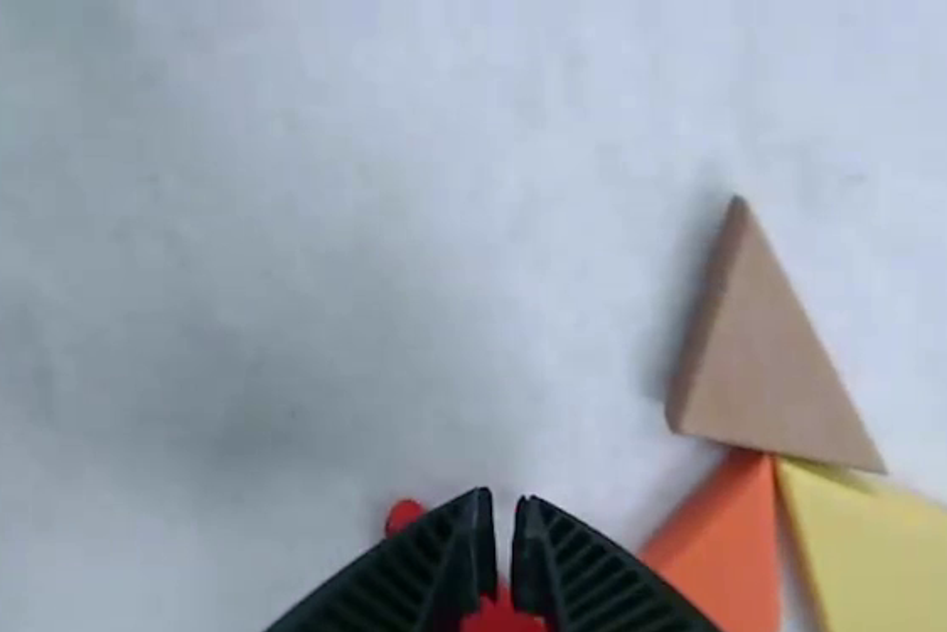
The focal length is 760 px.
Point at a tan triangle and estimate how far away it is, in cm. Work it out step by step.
Position in the image: (752, 354)
Edge pixels: (666, 411), (815, 332)
Apparent size = √((815 - 666)² + (411 - 332)²) = 169 px
Actual size ≈ 2.4 cm
Depth = focal length × actual size / apparent size = 760 × 2.4 / 169 = 10.8 cm
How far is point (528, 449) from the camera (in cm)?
12.5
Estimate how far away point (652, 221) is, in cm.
10.7
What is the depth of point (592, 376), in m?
0.12
